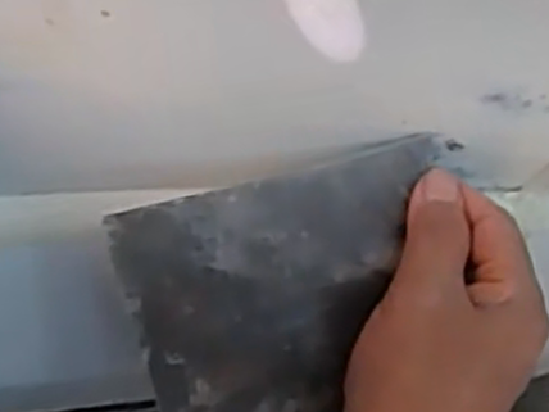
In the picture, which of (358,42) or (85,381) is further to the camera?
(85,381)

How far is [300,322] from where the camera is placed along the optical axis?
0.373 meters

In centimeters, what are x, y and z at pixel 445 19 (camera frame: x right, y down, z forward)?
(6.1, -6.6, 35.5)

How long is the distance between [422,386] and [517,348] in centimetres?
4.0

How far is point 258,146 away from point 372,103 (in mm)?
46

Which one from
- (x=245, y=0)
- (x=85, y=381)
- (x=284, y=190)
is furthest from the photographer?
(x=85, y=381)

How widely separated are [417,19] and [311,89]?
0.046 metres

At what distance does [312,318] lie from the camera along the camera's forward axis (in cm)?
37.6

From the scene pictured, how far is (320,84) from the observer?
36.4 cm

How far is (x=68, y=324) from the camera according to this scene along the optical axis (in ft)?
1.389

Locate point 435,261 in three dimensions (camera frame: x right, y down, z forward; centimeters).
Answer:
(5.9, 2.0, 36.8)

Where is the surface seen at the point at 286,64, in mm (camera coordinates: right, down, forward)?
(4, -49, 353)

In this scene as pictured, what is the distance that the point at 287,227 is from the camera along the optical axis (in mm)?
367

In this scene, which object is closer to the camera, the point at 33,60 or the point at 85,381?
the point at 33,60

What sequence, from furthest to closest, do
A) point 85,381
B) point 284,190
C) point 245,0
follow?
point 85,381
point 284,190
point 245,0

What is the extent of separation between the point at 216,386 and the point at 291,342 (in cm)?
3.4

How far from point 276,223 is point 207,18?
77 mm

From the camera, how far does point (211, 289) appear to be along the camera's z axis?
0.351 meters

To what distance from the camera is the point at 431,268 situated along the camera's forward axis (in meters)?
0.366

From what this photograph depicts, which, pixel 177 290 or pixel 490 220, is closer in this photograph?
pixel 177 290

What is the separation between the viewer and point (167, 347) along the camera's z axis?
1.128ft

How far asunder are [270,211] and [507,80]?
0.110 m

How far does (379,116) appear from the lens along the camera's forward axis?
0.385 metres
